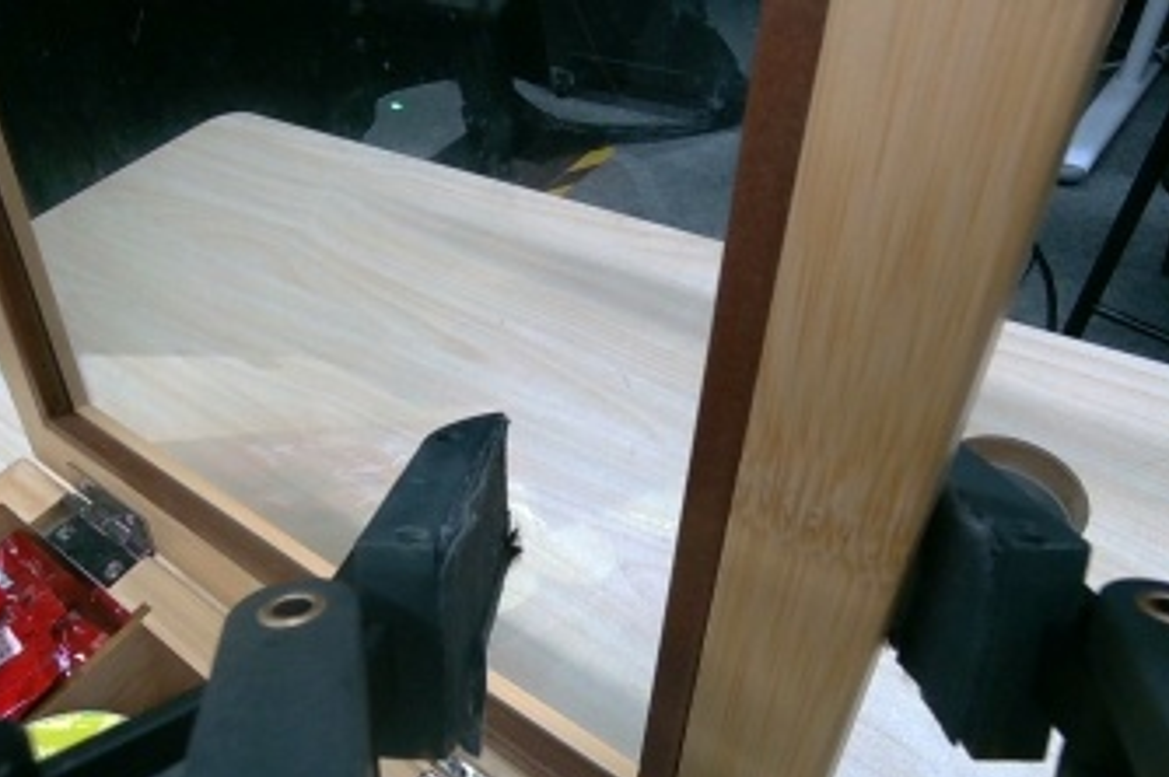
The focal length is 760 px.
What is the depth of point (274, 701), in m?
0.051
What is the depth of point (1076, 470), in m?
0.258
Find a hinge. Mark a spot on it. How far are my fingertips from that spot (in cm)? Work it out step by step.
Where the fingertips would meet: at (674, 463), depth ≈ 11.2 cm
Hinge: at (103, 537), depth ≈ 19.6 cm
Ahead = object depth - fingertip depth = 19.6 - 11.2 = 8.4 cm
Right of the fingertips ≈ -14.1 cm
Down from the fingertips ≈ 2.4 cm
Total distance = sqrt(ahead^2 + right^2 + down^2) = sqrt(8.4^2 + (-14.1)^2 + 2.4^2) = 16.6 cm
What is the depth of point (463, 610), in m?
0.071
